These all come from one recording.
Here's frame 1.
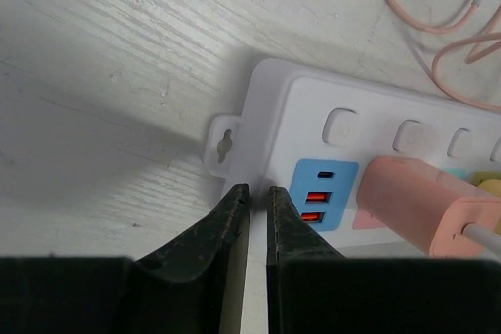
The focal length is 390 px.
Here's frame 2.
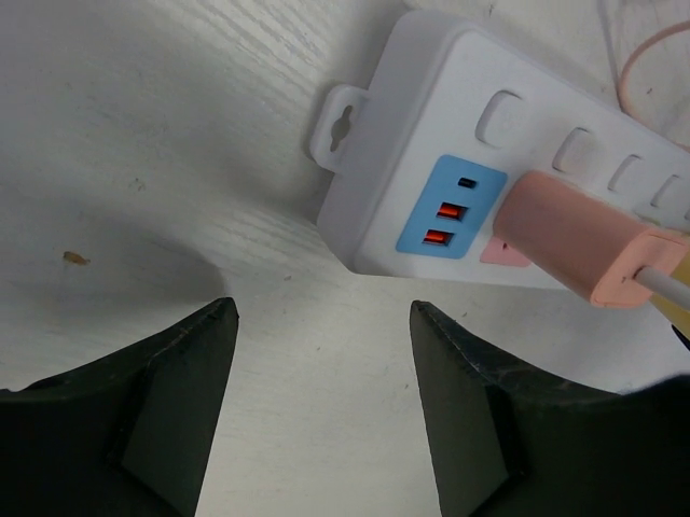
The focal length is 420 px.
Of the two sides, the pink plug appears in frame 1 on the right.
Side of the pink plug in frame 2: right.
